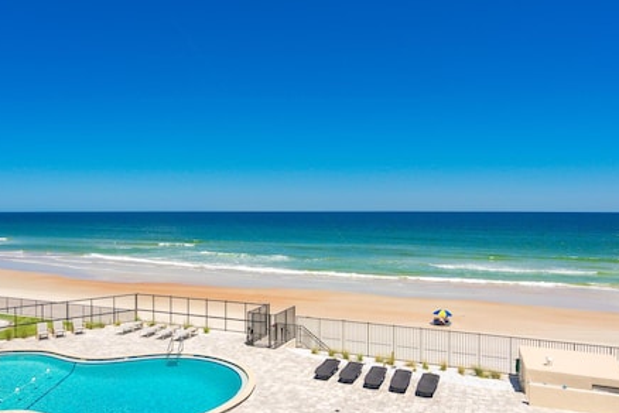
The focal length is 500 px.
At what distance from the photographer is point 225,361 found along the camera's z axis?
61.4ft

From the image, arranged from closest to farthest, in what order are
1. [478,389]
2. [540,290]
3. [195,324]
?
[478,389]
[195,324]
[540,290]

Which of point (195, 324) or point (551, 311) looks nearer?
point (195, 324)

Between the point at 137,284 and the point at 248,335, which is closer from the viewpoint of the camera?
the point at 248,335

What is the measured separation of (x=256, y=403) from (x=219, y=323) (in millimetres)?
11804

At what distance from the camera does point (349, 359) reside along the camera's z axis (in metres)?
19.5

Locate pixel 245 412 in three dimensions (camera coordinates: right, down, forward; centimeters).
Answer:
(-187, 599, 1420)

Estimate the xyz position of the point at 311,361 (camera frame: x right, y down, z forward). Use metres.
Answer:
(0.06, 5.98, 18.99)

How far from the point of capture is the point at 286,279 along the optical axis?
47.1 m

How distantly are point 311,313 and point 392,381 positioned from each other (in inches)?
564

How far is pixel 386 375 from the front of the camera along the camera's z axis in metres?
17.5

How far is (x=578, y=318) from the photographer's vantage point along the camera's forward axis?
1209 inches

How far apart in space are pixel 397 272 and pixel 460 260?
14.7 metres

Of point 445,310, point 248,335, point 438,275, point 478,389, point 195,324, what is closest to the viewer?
point 478,389

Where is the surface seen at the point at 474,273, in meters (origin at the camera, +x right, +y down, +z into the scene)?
(16.71, 6.97, 51.60)

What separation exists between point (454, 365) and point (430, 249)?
2406 inches

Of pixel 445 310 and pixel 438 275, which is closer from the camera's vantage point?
pixel 445 310

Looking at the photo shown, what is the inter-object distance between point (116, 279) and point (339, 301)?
2257 cm

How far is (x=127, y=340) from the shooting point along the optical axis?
21343 millimetres

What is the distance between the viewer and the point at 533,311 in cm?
3260

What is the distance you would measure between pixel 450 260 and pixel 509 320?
33.4 metres

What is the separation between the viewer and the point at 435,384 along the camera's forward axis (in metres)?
16.3

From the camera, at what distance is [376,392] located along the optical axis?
16.0 metres
